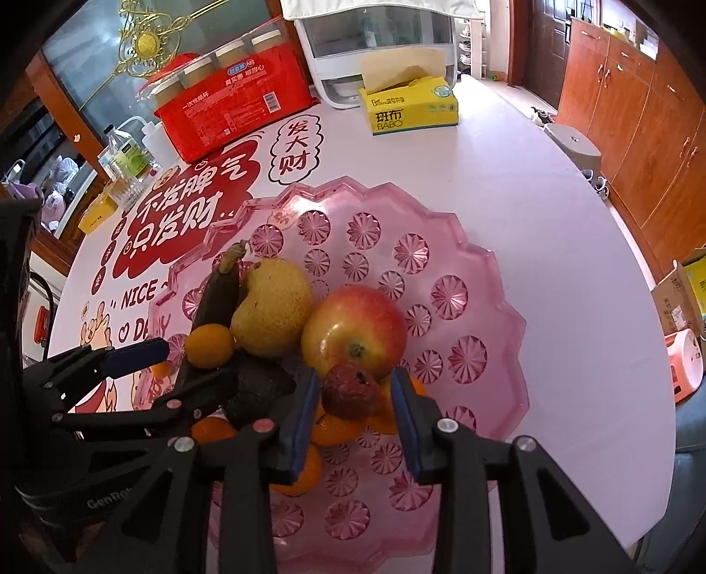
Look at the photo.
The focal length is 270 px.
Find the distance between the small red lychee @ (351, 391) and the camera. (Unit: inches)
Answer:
5.0
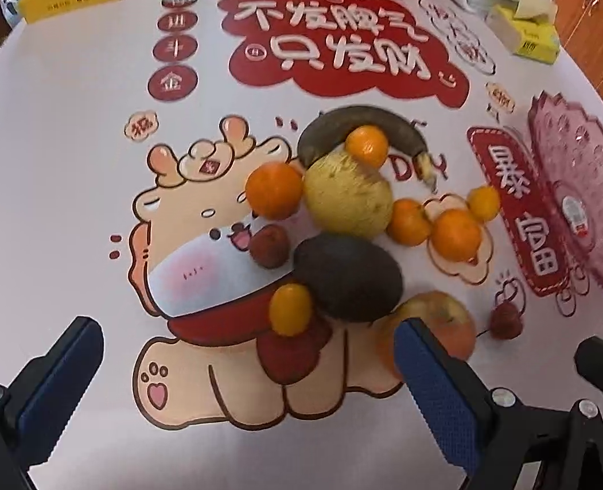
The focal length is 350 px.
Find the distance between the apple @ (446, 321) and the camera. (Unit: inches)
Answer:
8.7
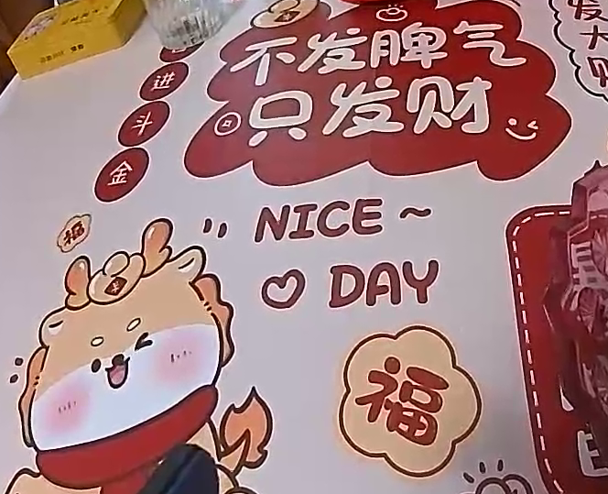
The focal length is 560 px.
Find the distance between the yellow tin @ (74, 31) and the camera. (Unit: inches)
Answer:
25.5
